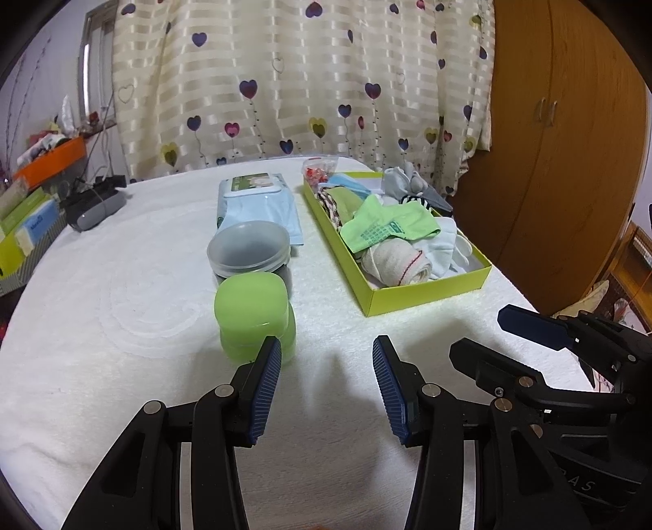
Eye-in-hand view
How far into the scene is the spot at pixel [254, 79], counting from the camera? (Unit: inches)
Approximately 21.7 inches.
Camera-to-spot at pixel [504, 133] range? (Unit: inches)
Around 26.7 inches.
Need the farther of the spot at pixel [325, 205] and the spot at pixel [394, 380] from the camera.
The spot at pixel [325, 205] is the more distant one.
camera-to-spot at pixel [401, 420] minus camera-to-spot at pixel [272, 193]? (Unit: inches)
Close to -7.3 inches.
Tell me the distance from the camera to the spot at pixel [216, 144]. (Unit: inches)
Approximately 24.5 inches.
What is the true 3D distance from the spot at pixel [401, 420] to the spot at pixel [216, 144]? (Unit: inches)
I'd say 31.1 inches.
